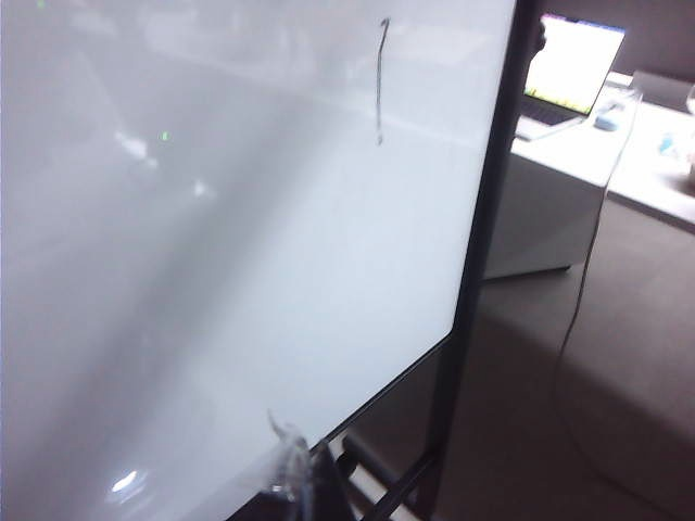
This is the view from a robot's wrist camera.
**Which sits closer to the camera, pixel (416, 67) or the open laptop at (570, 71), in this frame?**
pixel (416, 67)

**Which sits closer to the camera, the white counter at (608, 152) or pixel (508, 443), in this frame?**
the white counter at (608, 152)

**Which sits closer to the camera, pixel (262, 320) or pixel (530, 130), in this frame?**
pixel (262, 320)

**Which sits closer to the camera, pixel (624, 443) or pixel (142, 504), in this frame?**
pixel (142, 504)

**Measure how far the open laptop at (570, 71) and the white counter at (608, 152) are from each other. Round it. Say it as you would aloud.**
twenty-nine centimetres

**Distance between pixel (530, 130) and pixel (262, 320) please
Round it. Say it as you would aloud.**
ninety-eight centimetres

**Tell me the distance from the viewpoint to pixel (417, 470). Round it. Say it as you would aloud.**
ninety-eight centimetres

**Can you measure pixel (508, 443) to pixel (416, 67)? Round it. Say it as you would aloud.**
one hundred twenty-five centimetres

